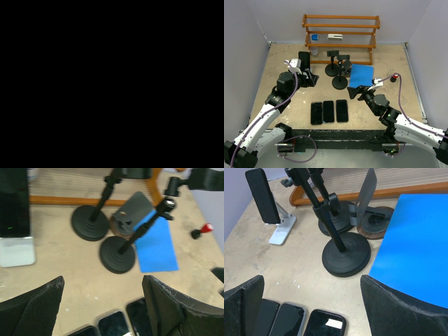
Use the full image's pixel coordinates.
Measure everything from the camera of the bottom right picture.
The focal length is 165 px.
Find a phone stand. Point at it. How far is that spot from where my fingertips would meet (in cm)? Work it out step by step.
Where the fingertips would meet: at (312, 278), depth ≈ 15.0 cm
Phone stand: at (283, 230), depth ≈ 52.5 cm
Ahead = object depth − fingertip depth = 52.5 − 15.0 = 37.5 cm
Right of the fingertips ≈ -9.7 cm
Down from the fingertips ≈ -11.4 cm
Distance = √(ahead² + right² + down²) = √(37.5² + (-9.7)² + (-11.4)²) = 40.4 cm
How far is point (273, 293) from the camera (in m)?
0.43
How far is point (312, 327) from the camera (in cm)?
32.0
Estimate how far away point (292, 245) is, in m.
0.48
